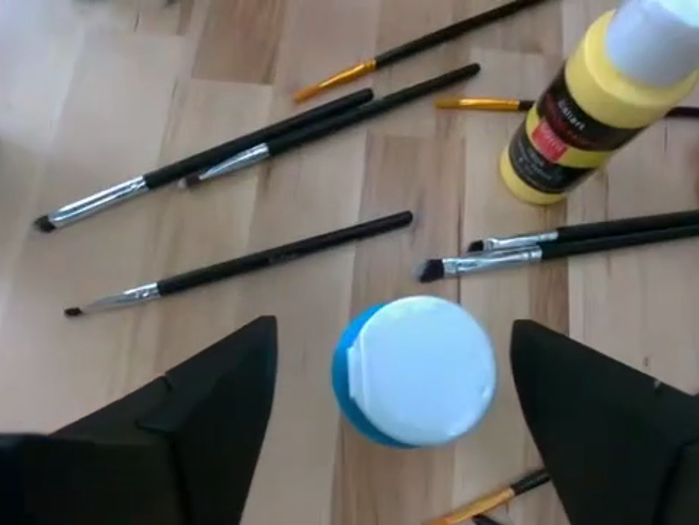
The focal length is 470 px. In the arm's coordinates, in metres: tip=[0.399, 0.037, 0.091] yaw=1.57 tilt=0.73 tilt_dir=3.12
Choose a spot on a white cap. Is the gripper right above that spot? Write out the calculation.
White cap: pixel (666, 34)
Going straight down, the gripper lands at: (397, 348)
Error right in the picture ≈ 0.067 m
Error up in the picture ≈ 0.072 m
Picture right, in the arm's axes = (cos(yaw), sin(yaw)) = (cos(1.57), sin(1.57)) = (0.001, 1.000)
Picture up, in the arm's axes = (-sin(yaw), cos(yaw)) = (-1.000, 0.001)
Move = error right * picture right + error up * picture up = 0.067 * (0.001, 1.000) + 0.072 * (-1.000, 0.001) = (-0.072, 0.067) m
New position = tip + move = (0.399, 0.037) + (-0.072, 0.067) = (0.327, 0.104) m
Length of the move = sqrt((-0.072)^2 + 0.067^2) = 0.098 m
Lined up (within 0.02 m)? 0.098 >= 0.02, so no
